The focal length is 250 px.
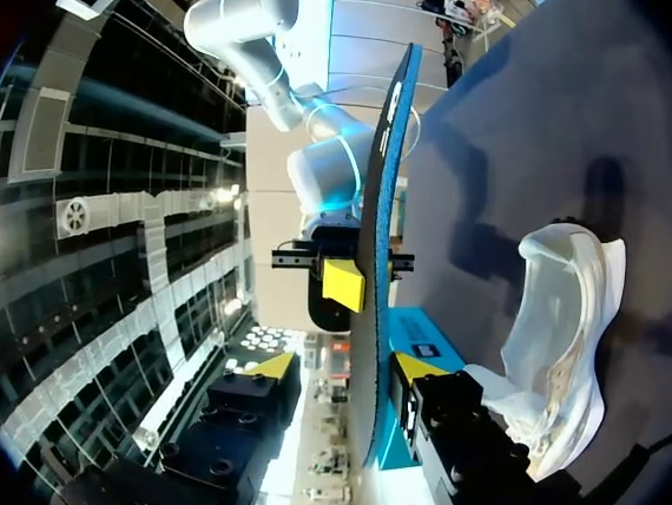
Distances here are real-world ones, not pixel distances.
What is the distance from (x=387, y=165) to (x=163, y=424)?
285.91 inches

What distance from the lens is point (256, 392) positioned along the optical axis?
0.237 ft

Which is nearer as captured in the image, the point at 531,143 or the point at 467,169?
the point at 531,143

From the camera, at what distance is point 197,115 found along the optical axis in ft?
16.252

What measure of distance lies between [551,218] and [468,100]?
0.359m

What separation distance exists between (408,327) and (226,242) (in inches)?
315.46

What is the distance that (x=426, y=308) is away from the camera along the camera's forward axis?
0.672 m

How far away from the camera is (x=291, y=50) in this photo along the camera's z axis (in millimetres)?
1348

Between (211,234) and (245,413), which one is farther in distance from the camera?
(211,234)

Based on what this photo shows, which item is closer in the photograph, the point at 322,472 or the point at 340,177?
the point at 340,177

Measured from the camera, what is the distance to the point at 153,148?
4.113m

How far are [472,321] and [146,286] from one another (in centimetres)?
620.5

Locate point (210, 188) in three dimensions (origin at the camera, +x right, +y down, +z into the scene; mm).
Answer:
(-3685, -1890, 6494)

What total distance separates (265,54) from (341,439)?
7434mm

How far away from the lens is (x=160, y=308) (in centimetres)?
478.9

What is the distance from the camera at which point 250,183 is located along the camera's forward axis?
2127 millimetres

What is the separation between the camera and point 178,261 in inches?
220.30

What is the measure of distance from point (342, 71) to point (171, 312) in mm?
6169

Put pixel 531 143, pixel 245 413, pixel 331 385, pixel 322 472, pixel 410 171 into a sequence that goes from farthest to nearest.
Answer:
1. pixel 331 385
2. pixel 322 472
3. pixel 410 171
4. pixel 531 143
5. pixel 245 413

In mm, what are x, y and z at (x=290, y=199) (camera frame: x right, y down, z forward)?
(-407, -469, 2174)

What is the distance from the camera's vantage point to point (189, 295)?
5.839 meters

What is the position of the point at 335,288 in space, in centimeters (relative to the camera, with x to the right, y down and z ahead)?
(0.0, 2.3, 15.8)

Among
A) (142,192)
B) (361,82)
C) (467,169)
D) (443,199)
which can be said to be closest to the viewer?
(467,169)
